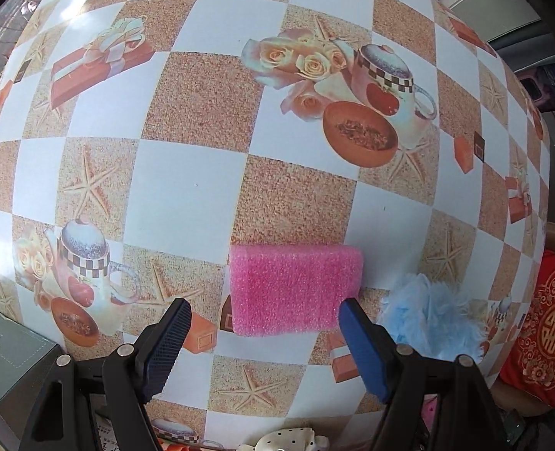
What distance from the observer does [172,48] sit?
110mm

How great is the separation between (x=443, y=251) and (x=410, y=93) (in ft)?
0.40

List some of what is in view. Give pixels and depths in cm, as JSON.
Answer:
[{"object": "checked tablecloth", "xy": [178, 208], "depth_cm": 12.3}]

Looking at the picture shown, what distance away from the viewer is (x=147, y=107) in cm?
11.3

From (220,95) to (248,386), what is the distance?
0.19m

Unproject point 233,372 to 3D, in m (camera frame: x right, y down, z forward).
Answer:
(-0.029, 0.100, 0.137)

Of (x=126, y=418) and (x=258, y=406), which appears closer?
(x=126, y=418)

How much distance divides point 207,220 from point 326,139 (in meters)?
0.08

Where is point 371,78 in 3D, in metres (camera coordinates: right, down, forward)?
(0.065, -0.100, 0.129)

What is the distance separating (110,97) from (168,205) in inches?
3.45

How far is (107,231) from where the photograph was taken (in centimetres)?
11.8

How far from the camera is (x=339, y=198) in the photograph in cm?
13.4

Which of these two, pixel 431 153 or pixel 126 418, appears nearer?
pixel 126 418

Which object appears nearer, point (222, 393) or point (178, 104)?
point (178, 104)

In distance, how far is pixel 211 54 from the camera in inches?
4.51

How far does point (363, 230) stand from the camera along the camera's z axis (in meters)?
0.14

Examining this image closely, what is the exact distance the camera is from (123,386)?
0.05 metres

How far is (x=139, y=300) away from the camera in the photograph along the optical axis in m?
0.12
